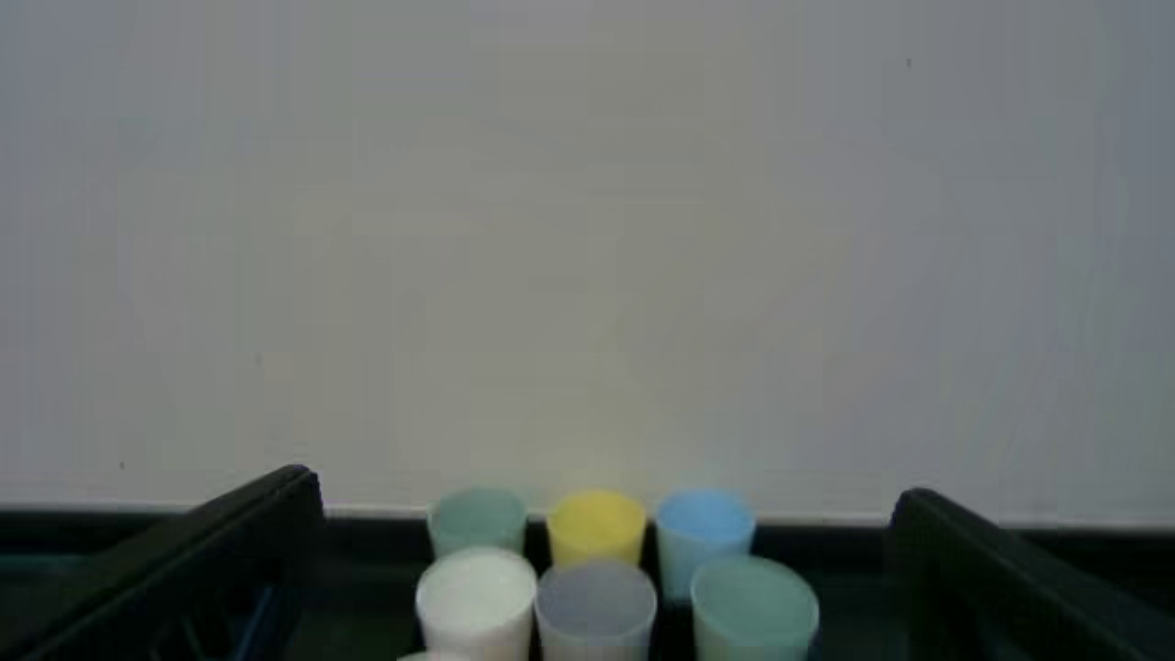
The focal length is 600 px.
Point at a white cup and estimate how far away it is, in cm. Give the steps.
Location: (480, 584)
Opposite edges: (415, 604), (531, 604)
Size in pixels = 531 - 415 = 116 px
True size ≈ 7.3 cm
Distance = focal length * true size / size in pixels = 600 * 7.3 / 116 = 37.8 cm
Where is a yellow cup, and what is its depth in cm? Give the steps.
Location: (597, 516)
Opposite edges: (548, 527), (645, 527)
Size in pixels = 645 - 548 = 97 px
True size ≈ 7.5 cm
Distance = focal length * true size / size in pixels = 600 * 7.5 / 97 = 46.4 cm
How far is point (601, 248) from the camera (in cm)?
46.2
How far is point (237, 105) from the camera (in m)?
0.448
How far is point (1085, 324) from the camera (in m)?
0.466
